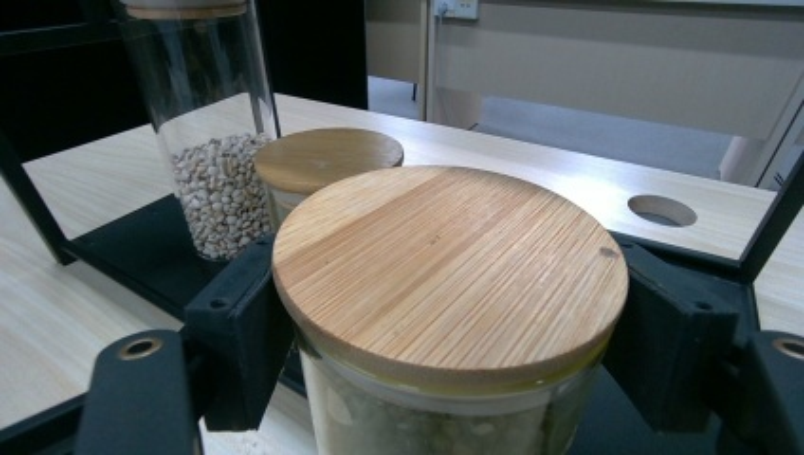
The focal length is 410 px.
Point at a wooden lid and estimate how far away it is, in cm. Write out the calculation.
Pixel: (450, 273)
Endpoints: (275, 278), (626, 278)
Size in pixels = 626 - 275 = 351 px
Real size ≈ 6.3 cm
Distance = focal length · real size / size in pixels = 410 · 6.3 / 351 = 7.4 cm
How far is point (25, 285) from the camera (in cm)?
27.7
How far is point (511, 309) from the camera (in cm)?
6.7
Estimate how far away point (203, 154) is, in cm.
24.1
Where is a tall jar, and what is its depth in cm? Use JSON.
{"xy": [190, 38], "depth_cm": 21.0}
